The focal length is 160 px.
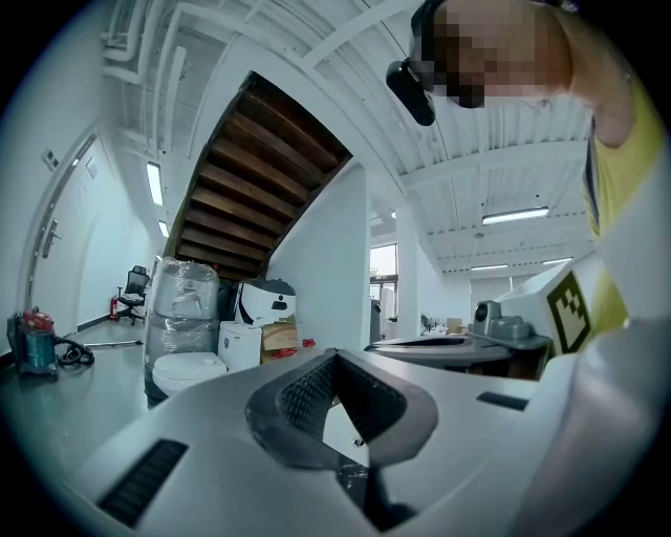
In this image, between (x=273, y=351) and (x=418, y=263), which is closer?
(x=273, y=351)

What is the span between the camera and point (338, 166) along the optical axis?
62.06 inches

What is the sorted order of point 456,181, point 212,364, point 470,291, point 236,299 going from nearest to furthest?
1. point 212,364
2. point 236,299
3. point 456,181
4. point 470,291

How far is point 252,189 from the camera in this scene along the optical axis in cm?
150.2

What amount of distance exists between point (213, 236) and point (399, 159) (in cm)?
253.4

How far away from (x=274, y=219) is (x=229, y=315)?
4.198 ft

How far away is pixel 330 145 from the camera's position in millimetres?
1453

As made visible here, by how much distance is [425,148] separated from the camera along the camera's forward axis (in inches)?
54.47

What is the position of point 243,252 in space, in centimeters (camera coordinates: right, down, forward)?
(-126.8, -24.9, 203.7)

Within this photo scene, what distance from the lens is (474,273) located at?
467.5cm

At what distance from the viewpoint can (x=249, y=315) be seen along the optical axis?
1243 millimetres

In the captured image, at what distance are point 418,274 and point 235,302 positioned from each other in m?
2.07

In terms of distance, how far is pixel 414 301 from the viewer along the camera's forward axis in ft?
5.60

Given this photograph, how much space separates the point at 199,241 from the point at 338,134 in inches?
77.90

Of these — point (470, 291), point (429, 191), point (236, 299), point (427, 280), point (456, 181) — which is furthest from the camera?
point (427, 280)

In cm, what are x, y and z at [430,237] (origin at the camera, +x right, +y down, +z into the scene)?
(217.3, -73.6, 322.7)

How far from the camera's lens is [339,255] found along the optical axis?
1489mm

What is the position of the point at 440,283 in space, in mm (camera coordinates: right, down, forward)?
(4101, 530, 5416)

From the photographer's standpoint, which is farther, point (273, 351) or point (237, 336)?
point (273, 351)

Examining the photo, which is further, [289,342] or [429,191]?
[429,191]

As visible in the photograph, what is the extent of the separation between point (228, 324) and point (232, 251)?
1301mm

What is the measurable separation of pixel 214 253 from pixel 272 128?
5.636ft

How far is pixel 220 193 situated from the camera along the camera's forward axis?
4.638 feet
